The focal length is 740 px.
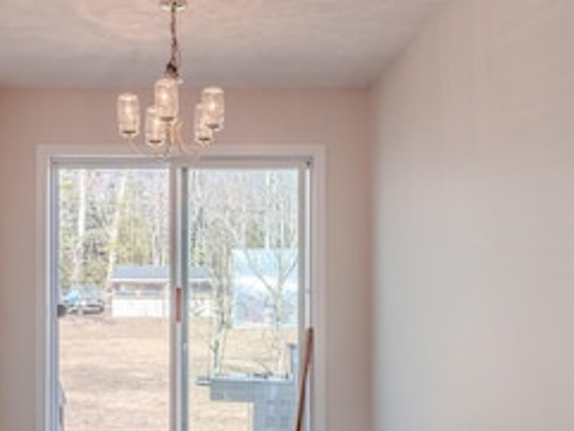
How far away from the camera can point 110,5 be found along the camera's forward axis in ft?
11.1

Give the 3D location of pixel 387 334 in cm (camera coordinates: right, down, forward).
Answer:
(59, 74, 458)

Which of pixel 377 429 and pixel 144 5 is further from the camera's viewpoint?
pixel 377 429

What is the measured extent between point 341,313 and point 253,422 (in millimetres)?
990

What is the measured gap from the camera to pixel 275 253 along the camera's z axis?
517 cm

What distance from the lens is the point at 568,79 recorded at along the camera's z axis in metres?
2.45

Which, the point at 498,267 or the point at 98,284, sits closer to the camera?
the point at 498,267

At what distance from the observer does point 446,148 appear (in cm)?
357

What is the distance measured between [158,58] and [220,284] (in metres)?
1.65

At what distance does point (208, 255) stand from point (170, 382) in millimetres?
918

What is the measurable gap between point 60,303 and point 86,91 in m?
1.44

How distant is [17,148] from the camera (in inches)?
190

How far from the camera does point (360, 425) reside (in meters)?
4.98

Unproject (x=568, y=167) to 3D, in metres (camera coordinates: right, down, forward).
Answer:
(0.85, -0.14, 2.42)

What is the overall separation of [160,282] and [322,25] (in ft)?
7.04

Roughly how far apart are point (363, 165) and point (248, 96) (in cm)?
90

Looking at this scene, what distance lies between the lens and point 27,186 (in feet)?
15.8

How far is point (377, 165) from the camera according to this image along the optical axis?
4.90m

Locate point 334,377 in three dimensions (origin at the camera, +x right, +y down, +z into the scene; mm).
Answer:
(305, 1103, 4981)

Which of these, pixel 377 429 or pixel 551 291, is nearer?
pixel 551 291

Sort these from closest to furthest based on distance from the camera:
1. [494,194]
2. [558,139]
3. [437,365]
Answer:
[558,139] → [494,194] → [437,365]

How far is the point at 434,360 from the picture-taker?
3.65 m

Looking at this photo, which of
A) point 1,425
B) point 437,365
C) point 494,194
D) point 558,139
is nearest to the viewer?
point 558,139
